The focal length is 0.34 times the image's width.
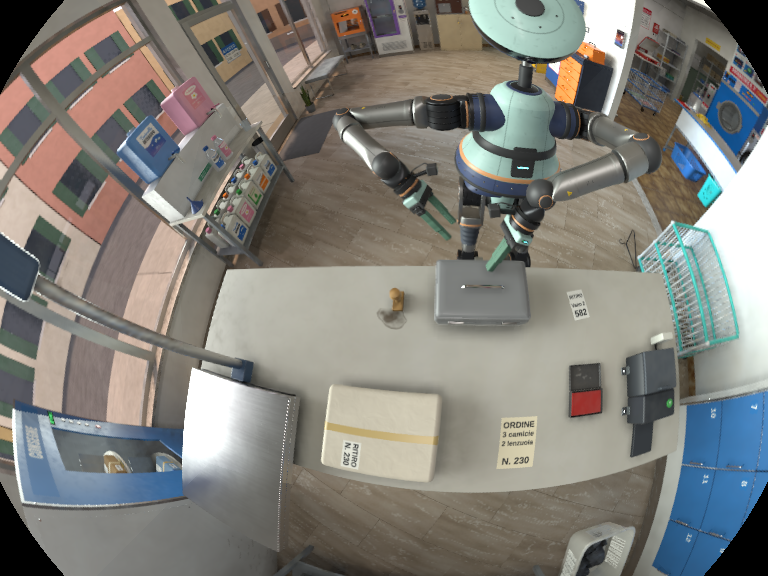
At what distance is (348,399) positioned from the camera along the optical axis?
58.3 cm

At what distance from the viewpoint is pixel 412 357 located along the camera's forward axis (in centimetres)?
67.2

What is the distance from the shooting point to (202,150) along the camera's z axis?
4.861 feet

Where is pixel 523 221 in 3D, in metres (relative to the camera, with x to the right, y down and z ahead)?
(0.287, -0.137, 0.468)

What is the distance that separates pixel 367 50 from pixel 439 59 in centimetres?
191.7

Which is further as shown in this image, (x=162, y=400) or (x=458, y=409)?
(x=162, y=400)

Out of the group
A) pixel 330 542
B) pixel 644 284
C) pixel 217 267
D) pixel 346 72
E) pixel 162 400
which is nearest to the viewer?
pixel 644 284

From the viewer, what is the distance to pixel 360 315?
752 millimetres

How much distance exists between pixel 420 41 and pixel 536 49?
5.618 metres

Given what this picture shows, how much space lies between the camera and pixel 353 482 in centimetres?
128.7

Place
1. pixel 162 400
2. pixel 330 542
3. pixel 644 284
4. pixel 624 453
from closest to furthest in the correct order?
1. pixel 624 453
2. pixel 644 284
3. pixel 330 542
4. pixel 162 400

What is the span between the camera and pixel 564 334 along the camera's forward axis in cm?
59.7

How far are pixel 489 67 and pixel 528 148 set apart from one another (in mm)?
4393

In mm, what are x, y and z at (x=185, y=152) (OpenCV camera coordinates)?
(-1461, -998, 1328)

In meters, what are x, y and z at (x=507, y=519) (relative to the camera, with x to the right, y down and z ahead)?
(0.744, 1.394, 0.988)

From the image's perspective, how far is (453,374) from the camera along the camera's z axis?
2.069 feet

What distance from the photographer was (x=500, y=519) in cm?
100.0

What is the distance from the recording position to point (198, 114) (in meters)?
1.329

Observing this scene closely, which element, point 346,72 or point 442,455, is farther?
point 346,72

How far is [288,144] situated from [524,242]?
3389 mm

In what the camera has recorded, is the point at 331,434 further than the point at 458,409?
No

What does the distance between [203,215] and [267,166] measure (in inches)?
39.13

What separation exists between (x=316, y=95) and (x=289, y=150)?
5.708 ft
